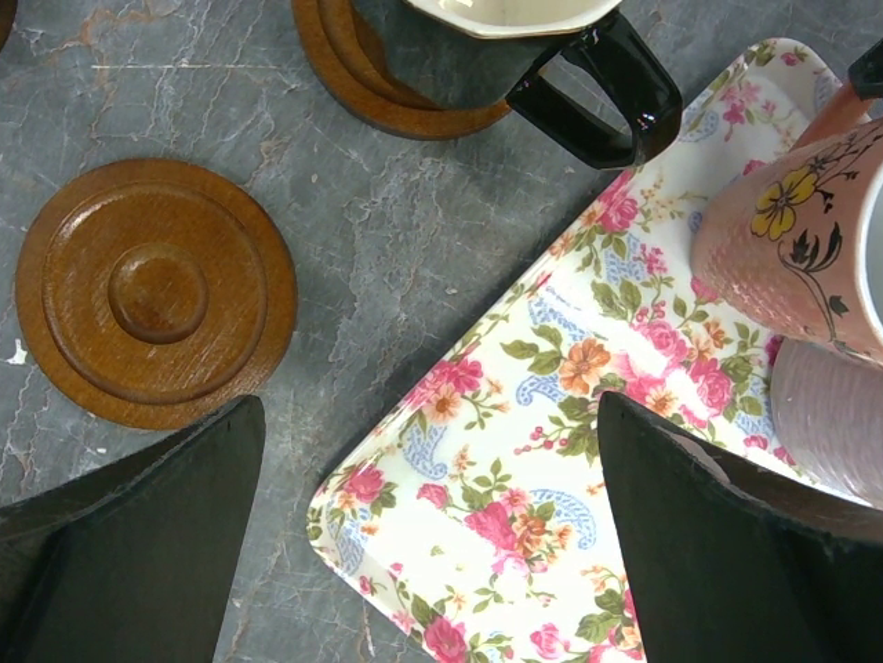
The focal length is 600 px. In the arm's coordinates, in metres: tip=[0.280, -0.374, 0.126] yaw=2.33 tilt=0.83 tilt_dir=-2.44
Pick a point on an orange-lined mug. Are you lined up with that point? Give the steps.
Orange-lined mug: pixel (850, 247)
Where the gripper would land, going straight down: (412, 361)
Offset right in the image ≈ 0.114 m
Offset up in the image ≈ 0.040 m
Image right, in the arm's axes = (cos(yaw), sin(yaw)) = (cos(2.33), sin(2.33)) = (-0.688, 0.725)
Image up, in the arm's axes = (-sin(yaw), cos(yaw)) = (-0.725, -0.688)
Move = offset right · image right + offset up · image up = 0.114 · (-0.688, 0.725) + 0.040 · (-0.725, -0.688) = (-0.107, 0.055) m
Goal = tip + move = (0.280, -0.374) + (-0.107, 0.055) = (0.173, -0.319) m
Length of the move = √((-0.107)² + 0.055²) = 0.120 m
Lined up (within 0.02 m)? 0.120 ≥ 0.02, so no
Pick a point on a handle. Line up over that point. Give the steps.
Handle: pixel (607, 49)
Where the gripper would land, going straight down: (412, 361)
Offset right in the image ≈ 0.045 m
Offset up in the image ≈ 0.090 m
Image right, in the arm's axes = (cos(yaw), sin(yaw)) = (cos(2.33), sin(2.33)) = (-0.688, 0.725)
Image up, in the arm's axes = (-sin(yaw), cos(yaw)) = (-0.725, -0.688)
Move = offset right · image right + offset up · image up = 0.045 · (-0.688, 0.725) + 0.090 · (-0.725, -0.688) = (-0.096, -0.029) m
Goal = tip + move = (0.280, -0.374) + (-0.096, -0.029) = (0.184, -0.403) m
Length of the move = √((-0.096)² + (-0.029)²) = 0.100 m
Lined up before the move (within 0.02 m)? 0.100 ≥ 0.02, so no
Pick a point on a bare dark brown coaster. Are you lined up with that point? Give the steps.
Bare dark brown coaster: pixel (156, 276)
Where the gripper would land, going straight down: (412, 361)
Offset right in the image ≈ -0.105 m
Offset up in the image ≈ 0.038 m
Image right, in the arm's axes = (cos(yaw), sin(yaw)) = (cos(2.33), sin(2.33)) = (-0.688, 0.725)
Image up, in the arm's axes = (-sin(yaw), cos(yaw)) = (-0.725, -0.688)
Move = offset right · image right + offset up · image up = -0.105 · (-0.688, 0.725) + 0.038 · (-0.725, -0.688) = (0.045, -0.102) m
Goal = tip + move = (0.280, -0.374) + (0.045, -0.102) = (0.325, -0.476) m
Length of the move = √(0.045² + (-0.102)²) = 0.111 m
Lined up (within 0.02 m)? 0.111 ≥ 0.02, so no
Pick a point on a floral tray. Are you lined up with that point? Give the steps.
Floral tray: pixel (461, 518)
Where the gripper would land, going straight down: (412, 361)
Offset right in the image ≈ 0.022 m
Offset up in the image ≈ -0.070 m
Image right, in the arm's axes = (cos(yaw), sin(yaw)) = (cos(2.33), sin(2.33)) = (-0.688, 0.725)
Image up, in the arm's axes = (-sin(yaw), cos(yaw)) = (-0.725, -0.688)
Move = offset right · image right + offset up · image up = 0.022 · (-0.688, 0.725) + (-0.070) · (-0.725, -0.688) = (0.036, 0.064) m
Goal = tip + move = (0.280, -0.374) + (0.036, 0.064) = (0.316, -0.310) m
Length of the move = √(0.036² + 0.064²) = 0.073 m
Lined up (within 0.02 m)? 0.073 ≥ 0.02, so no
